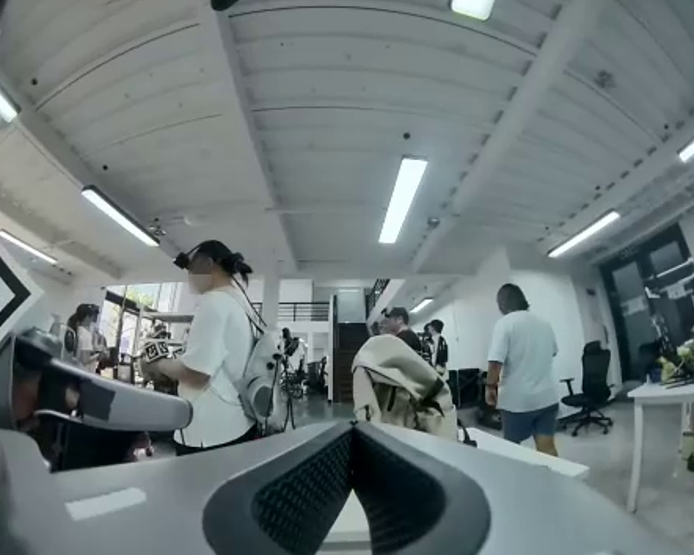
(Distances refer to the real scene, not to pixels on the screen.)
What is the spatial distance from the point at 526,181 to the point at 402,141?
4.906 ft

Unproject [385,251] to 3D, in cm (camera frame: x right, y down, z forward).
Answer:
(61.0, -42.0, 375.2)

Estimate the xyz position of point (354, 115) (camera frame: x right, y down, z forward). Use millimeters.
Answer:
(45, -1259, 1676)

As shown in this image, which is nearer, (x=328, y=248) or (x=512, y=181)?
(x=512, y=181)

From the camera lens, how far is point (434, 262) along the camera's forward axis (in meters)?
4.007

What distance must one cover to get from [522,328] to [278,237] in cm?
273.3

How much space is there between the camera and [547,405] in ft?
3.378

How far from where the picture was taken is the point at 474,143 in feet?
5.985

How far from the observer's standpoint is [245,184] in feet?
7.518

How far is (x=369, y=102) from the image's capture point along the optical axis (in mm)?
1577

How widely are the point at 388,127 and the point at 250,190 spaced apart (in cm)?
149.9

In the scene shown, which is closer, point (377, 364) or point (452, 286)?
point (377, 364)

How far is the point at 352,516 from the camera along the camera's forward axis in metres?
0.325

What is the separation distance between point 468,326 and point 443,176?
2.985 m

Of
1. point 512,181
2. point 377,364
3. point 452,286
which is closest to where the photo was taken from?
point 377,364

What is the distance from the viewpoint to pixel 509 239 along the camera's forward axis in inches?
127.25

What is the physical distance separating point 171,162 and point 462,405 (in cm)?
503.9

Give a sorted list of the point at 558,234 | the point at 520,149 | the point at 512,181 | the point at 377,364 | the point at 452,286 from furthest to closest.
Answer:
1. the point at 452,286
2. the point at 558,234
3. the point at 512,181
4. the point at 520,149
5. the point at 377,364

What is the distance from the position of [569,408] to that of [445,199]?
11.102ft

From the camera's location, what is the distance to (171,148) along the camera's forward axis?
174.3 cm

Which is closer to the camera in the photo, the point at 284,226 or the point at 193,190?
the point at 193,190

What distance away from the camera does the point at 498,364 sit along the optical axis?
1.245 meters

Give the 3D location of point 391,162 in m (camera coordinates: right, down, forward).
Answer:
(0.406, -1.083, 2.108)
